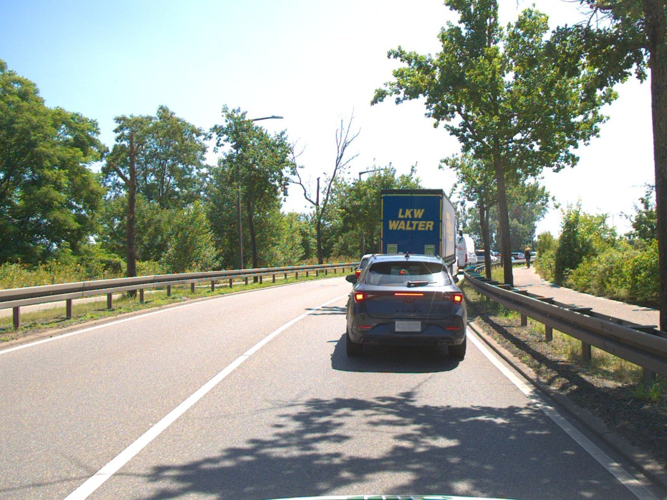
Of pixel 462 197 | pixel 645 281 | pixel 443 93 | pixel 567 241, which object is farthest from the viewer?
pixel 462 197

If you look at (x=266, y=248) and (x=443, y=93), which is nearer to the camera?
(x=443, y=93)

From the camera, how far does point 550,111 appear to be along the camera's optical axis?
59.1 ft

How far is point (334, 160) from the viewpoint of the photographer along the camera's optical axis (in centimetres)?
4358

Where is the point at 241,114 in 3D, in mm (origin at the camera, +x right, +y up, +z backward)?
(-4216, 5971, -31272)

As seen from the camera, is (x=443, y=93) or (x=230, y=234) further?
(x=230, y=234)

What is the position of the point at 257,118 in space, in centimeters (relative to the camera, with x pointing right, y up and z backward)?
(-434, 713, -3860)

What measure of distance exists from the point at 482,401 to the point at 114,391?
154 inches

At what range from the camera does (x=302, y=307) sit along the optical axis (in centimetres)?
1845

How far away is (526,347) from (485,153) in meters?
9.73

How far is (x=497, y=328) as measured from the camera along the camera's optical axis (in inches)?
472

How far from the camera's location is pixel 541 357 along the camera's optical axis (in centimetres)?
877

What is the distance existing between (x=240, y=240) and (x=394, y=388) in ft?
104

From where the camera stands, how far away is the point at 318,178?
144 feet

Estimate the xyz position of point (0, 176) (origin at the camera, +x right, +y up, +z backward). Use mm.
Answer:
(-18484, 3924, -38281)

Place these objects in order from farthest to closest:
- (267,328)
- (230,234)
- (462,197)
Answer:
(230,234) > (462,197) > (267,328)

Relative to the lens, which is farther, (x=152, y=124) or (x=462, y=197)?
(x=152, y=124)

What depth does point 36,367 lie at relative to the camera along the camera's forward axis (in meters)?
8.89

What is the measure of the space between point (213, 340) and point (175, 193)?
47.8 meters

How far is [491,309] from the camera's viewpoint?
52.1 ft

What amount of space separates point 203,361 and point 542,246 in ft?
144

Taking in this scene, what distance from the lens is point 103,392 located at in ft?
24.1

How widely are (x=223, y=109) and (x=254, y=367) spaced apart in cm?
2462
